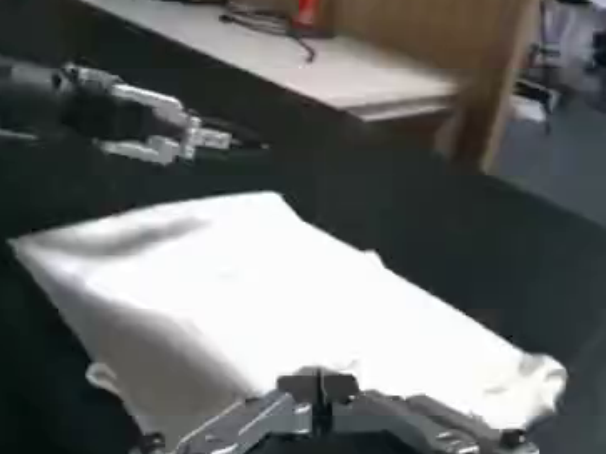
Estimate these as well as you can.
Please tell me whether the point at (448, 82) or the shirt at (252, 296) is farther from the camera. point at (448, 82)
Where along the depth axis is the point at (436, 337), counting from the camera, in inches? 13.7
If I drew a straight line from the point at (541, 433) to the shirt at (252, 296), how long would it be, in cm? 19.4
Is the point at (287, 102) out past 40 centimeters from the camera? yes
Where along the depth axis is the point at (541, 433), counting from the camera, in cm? 31.7
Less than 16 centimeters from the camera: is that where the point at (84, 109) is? no
